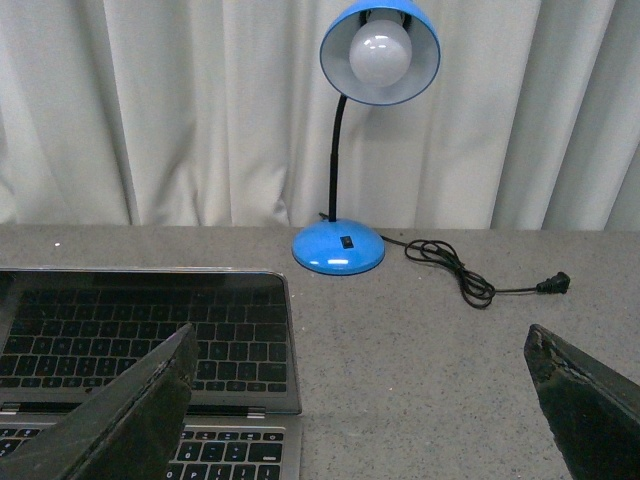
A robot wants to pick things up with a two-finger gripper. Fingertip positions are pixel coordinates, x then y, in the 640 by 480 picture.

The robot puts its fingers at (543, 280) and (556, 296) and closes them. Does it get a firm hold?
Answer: Yes

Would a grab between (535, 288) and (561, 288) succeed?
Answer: No

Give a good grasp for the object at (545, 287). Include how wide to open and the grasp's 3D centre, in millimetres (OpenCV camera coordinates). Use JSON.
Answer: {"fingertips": [[545, 276], [561, 300]], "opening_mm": 54, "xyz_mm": [310, 58, 527]}

